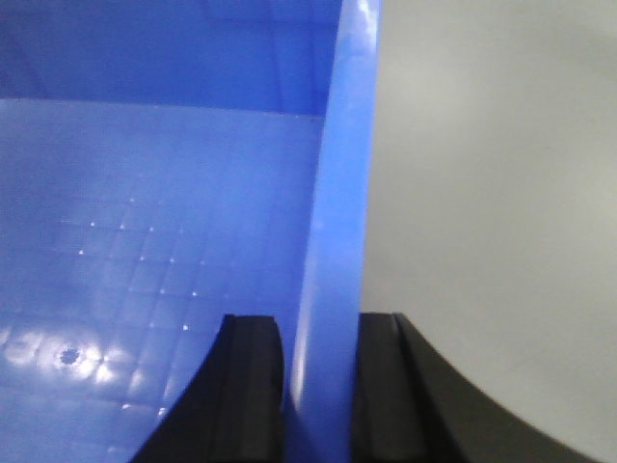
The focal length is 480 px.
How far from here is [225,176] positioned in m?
0.334

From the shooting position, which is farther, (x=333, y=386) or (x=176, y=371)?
(x=176, y=371)

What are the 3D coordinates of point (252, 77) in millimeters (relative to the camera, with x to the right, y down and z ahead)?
(-37, -92, 319)

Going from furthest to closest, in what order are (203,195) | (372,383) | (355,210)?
(203,195), (355,210), (372,383)

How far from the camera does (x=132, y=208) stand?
322 millimetres

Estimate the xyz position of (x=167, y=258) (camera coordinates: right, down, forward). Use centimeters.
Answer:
(-8.9, 2.7, 30.4)

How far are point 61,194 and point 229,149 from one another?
119 millimetres

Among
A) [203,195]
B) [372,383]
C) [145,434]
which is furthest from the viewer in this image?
[203,195]

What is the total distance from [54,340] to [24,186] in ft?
0.407

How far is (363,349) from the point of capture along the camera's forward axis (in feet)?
0.333

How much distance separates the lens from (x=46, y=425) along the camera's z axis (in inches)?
10.12

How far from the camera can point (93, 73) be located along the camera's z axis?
1.087 feet

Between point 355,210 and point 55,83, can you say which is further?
point 55,83

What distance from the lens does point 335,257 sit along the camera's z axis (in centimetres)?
10.8

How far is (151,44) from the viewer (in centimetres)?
29.7

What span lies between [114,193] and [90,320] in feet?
0.306

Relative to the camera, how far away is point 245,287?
0.293m

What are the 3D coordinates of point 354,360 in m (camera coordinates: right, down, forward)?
(0.010, 0.030, 0.101)

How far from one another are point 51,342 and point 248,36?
0.698 feet

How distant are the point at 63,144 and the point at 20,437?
0.655 ft

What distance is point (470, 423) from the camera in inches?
2.79

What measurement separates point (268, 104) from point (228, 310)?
149 millimetres
